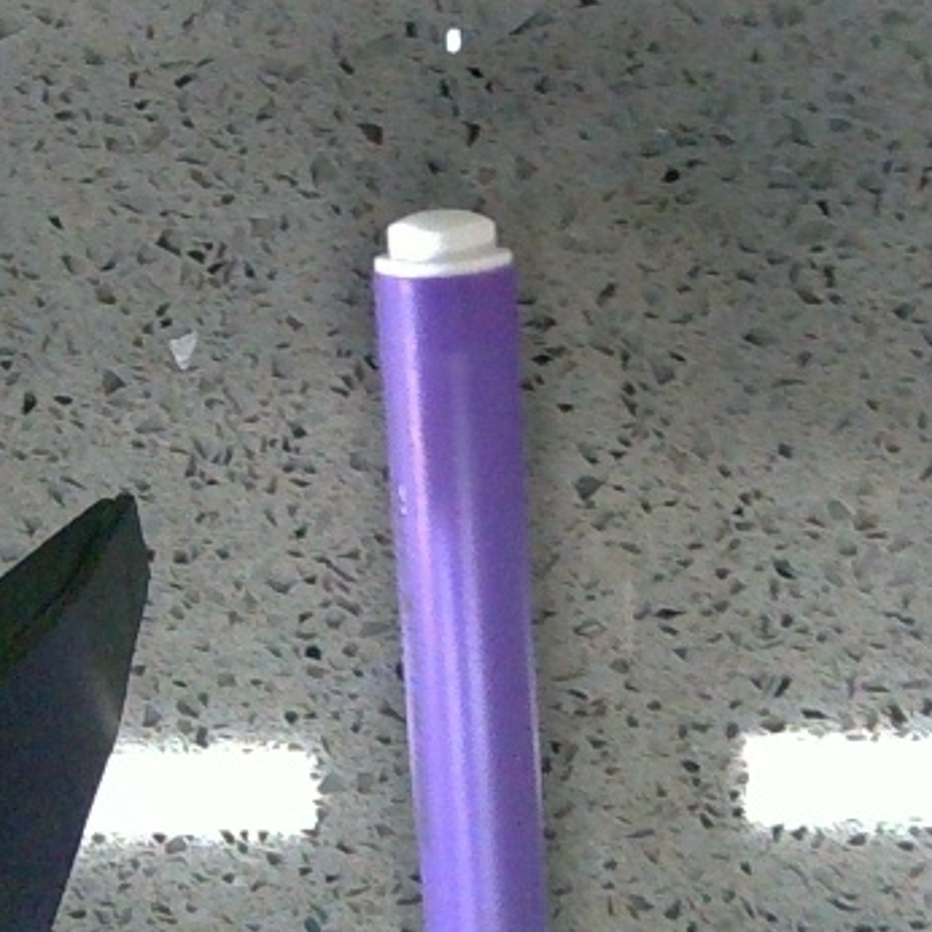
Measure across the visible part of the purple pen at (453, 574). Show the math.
Physical span ~ 1.5 cm
Edges: (397, 578), (528, 571)
Apparent span = sqrt((528 - 397)**2 + (578 - 571)**2) = 131 px
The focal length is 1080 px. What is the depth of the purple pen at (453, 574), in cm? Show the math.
Depth = focal length * physical span / apparent span = 1080 * 1.5 / 131 = 12.4 cm
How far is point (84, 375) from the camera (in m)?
0.133
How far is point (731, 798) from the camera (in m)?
0.137
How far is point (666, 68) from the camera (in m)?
0.124
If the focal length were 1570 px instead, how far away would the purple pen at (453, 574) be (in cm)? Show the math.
Depth = focal length * physical span / apparent span = 1570 * 1.5 / 131 = 18.0 cm
